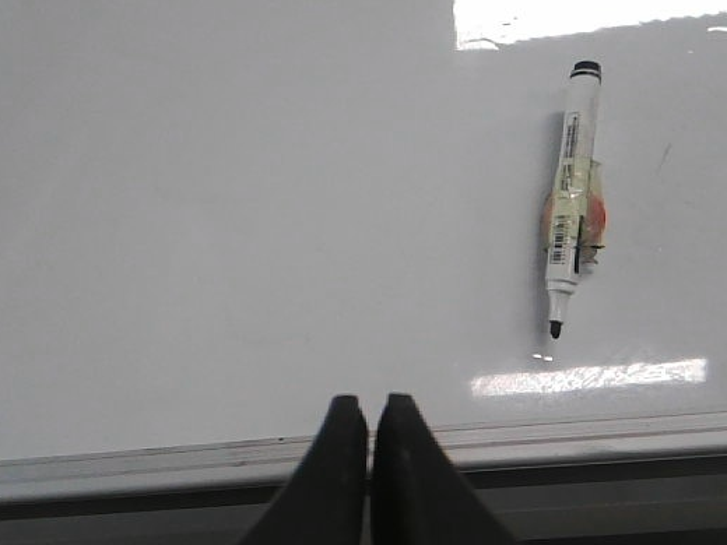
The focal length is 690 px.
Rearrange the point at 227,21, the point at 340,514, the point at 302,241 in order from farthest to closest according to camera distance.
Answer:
the point at 227,21
the point at 302,241
the point at 340,514

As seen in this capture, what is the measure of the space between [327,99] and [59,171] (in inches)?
5.96

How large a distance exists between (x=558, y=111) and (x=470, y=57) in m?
0.06

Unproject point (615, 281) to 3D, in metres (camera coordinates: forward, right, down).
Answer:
(0.337, 0.123, 0.004)

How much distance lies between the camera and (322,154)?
36.7 centimetres

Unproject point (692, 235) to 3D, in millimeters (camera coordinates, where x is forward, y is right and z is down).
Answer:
(339, 162, -18)

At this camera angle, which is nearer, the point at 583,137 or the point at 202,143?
the point at 583,137

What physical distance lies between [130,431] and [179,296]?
68mm

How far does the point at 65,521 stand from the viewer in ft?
1.11

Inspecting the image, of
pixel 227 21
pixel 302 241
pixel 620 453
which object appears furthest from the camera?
pixel 227 21

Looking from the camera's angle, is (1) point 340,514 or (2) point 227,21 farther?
(2) point 227,21

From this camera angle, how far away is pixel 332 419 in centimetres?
10.0

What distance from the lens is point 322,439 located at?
0.316ft

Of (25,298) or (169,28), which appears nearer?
(25,298)

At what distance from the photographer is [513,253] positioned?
344 millimetres

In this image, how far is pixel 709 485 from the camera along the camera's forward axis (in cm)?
32.4

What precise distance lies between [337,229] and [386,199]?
0.03m

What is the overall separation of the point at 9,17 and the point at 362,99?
8.61 inches

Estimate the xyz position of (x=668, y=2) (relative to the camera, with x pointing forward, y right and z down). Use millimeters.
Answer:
(372, 166, -147)

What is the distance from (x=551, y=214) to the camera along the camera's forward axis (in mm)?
331

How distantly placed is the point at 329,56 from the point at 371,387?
7.25 inches

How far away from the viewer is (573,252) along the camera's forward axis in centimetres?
32.0

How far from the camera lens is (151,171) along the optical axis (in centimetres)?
37.3
